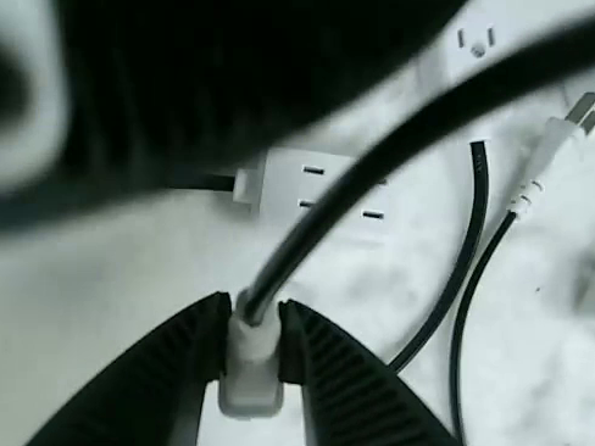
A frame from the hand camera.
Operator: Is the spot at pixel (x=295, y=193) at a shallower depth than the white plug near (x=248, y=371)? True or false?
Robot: false
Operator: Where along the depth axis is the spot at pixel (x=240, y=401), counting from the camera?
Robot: Somewhere near 12 centimeters.
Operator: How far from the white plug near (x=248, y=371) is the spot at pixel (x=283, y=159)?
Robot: I get 10 centimeters.
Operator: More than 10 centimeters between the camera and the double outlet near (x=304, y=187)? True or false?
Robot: true
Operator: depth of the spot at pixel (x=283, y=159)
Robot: Looks like 20 centimeters.
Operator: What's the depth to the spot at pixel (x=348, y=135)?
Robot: 21 centimeters or so.
